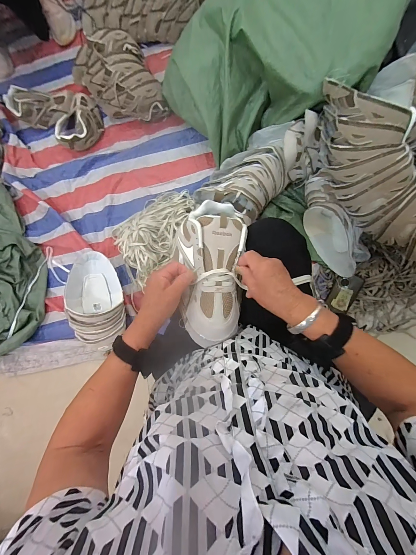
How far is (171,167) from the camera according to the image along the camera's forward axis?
888 millimetres

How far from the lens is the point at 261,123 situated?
80.5 centimetres

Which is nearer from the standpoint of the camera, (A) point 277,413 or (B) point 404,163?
(A) point 277,413

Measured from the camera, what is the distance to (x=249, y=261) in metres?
0.366

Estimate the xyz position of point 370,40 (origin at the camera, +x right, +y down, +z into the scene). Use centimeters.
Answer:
(40.0, -58.4, 56.6)

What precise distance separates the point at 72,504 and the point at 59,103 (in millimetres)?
1256

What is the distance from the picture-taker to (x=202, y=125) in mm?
782

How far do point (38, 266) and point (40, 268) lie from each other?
18 millimetres

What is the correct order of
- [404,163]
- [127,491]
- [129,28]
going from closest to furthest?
[127,491], [404,163], [129,28]

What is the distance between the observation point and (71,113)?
0.919 meters

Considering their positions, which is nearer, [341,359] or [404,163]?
[341,359]

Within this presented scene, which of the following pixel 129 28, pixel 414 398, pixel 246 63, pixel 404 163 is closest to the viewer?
pixel 414 398

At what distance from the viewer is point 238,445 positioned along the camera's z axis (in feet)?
0.661

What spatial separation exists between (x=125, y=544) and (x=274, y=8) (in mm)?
994

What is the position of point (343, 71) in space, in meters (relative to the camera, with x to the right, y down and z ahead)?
(0.346, -0.527, 0.586)

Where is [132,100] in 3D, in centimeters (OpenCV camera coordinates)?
(-26.6, -62.6, 81.1)

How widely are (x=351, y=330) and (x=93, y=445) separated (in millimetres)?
375

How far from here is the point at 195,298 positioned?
41.0 cm

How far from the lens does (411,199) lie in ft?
1.682

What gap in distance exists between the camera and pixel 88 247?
0.875m

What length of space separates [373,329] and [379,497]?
0.748m

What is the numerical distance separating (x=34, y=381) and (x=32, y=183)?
0.793 meters

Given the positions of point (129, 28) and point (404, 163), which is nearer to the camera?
point (404, 163)
